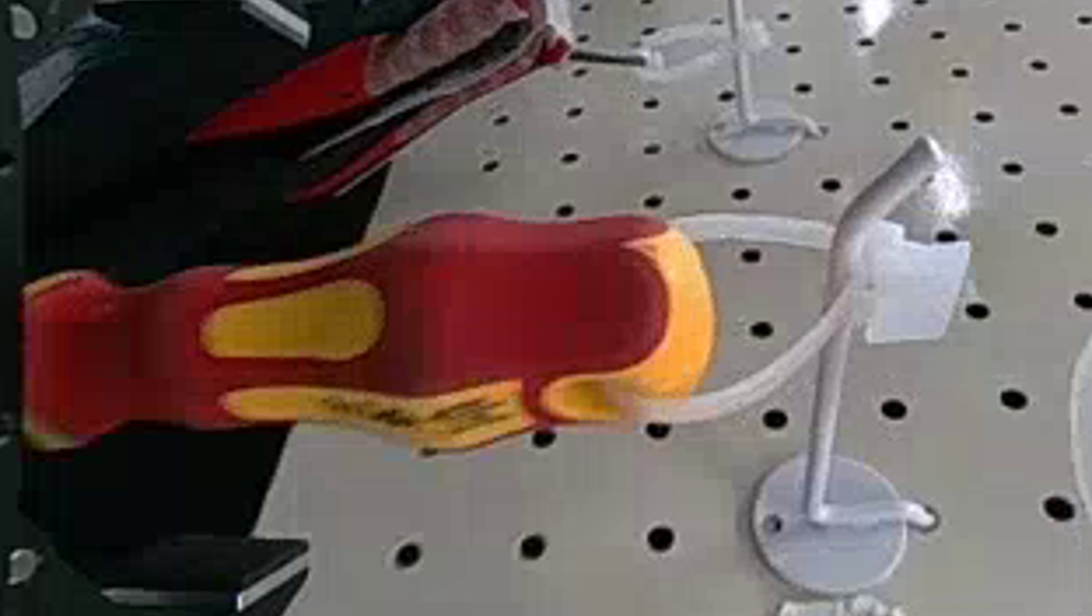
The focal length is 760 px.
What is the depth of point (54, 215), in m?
0.207
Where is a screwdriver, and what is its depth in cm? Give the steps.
Location: (453, 337)
Edges: (367, 243), (367, 428)
Apparent size = 428 - 243 = 185 px
Physical size: about 2.4 cm
Depth = focal length * physical size / apparent size = 760 * 2.4 / 185 = 9.9 cm
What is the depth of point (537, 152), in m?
0.275
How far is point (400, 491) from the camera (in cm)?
18.3
